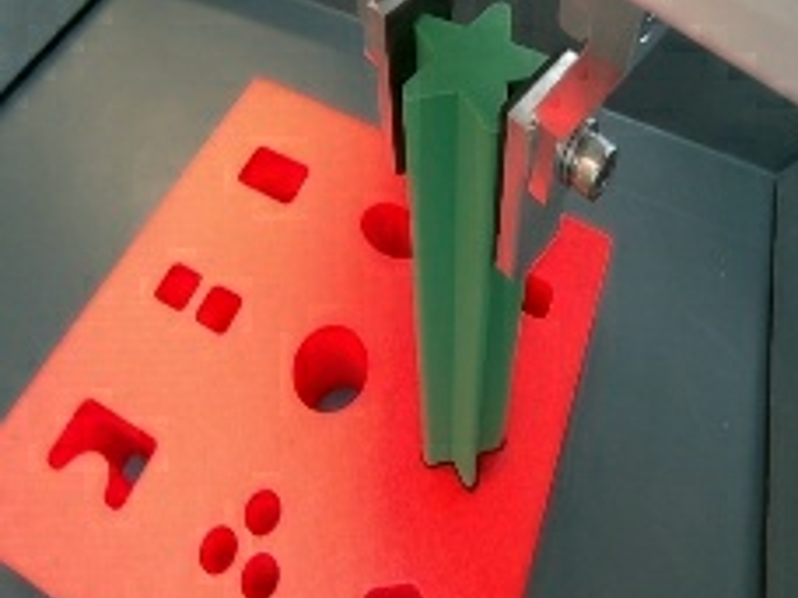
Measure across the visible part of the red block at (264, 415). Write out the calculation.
Real size ≈ 22.7 cm
Endpoints: (75, 327), (532, 540)
Size in pixels = √((532 − 75)² + (540 − 327)²) = 504 px
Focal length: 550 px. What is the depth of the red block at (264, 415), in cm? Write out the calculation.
Distance from the camera = focal length × real size / size in pixels = 550 × 22.7 / 504 = 24.8 cm
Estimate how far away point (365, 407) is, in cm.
25.0
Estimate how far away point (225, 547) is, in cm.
23.1
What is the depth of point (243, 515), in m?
0.228
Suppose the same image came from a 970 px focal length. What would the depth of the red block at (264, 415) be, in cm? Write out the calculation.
Distance from the camera = focal length × real size / size in pixels = 970 × 22.7 / 504 = 43.7 cm
